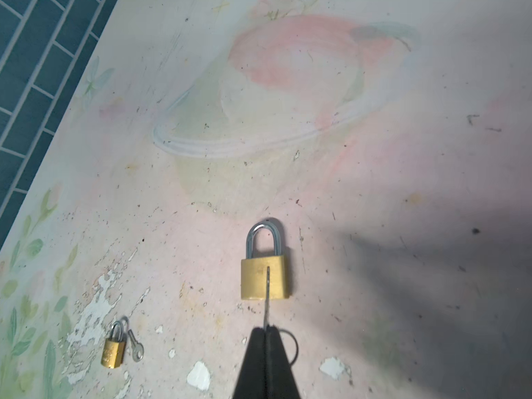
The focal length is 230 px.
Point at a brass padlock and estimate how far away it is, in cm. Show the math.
Position in the image: (253, 266)
Edge pixels: (241, 260), (285, 259)
Apparent span = sqrt((285 - 241)^2 + (260 - 259)^2) = 44 px
Real span ≈ 3.3 cm
Depth = focal length * real span / apparent span = 230 * 3.3 / 44 = 17.2 cm
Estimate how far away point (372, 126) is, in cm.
16.4
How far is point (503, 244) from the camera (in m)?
0.117
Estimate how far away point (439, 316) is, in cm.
12.2
